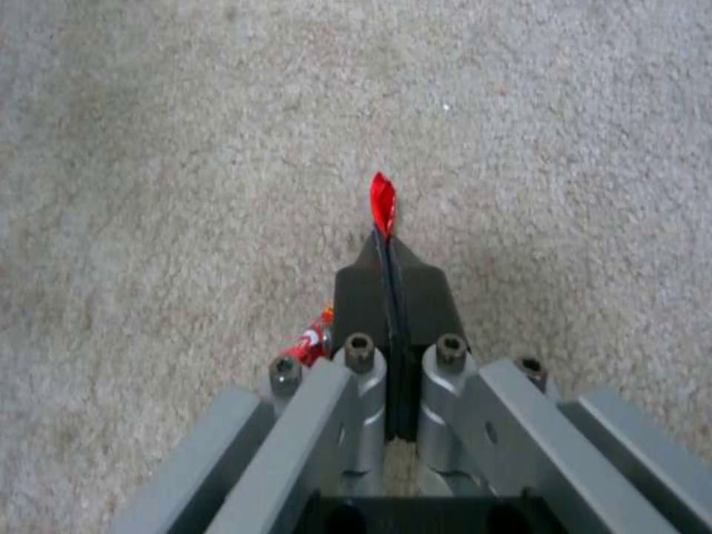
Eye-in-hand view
[INFO] sensor-to-spot at pixel 354,354 distance: 3.6in
[INFO] the spot at pixel 586,449 camera distance: 2.5in
[INFO] distance from the spot at pixel 291,479 to the spot at pixel 354,354: 1.3in
[INFO] depth to the spot at pixel 343,425: 3.2in
[INFO] the spot at pixel 291,479 or the spot at pixel 449,418 farther away: the spot at pixel 449,418
[INFO] depth at the spot at pixel 209,479: 2.6in
[INFO] the spot at pixel 273,491 depth (from camera): 2.3in
[INFO] the spot at pixel 586,449 / the spot at pixel 273,491 distance: 2.1in
